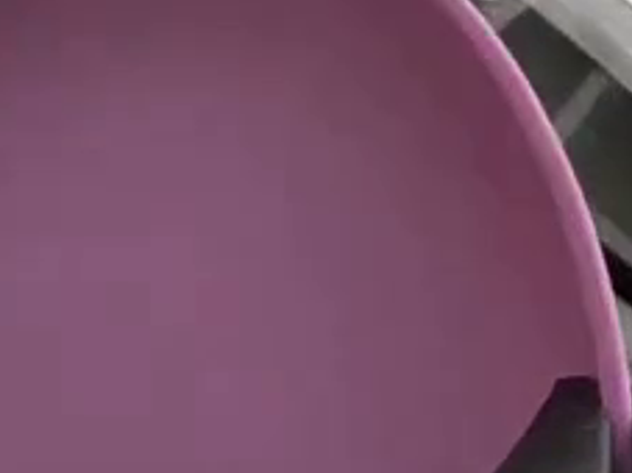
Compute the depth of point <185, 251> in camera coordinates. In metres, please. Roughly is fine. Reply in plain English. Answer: The depth is 0.16 meters.
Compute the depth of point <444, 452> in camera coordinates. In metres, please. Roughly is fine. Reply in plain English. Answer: The depth is 0.13 meters.
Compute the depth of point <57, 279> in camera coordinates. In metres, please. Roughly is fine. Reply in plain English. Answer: The depth is 0.17 meters.
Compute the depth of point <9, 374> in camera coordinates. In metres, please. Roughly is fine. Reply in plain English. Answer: The depth is 0.17 meters.
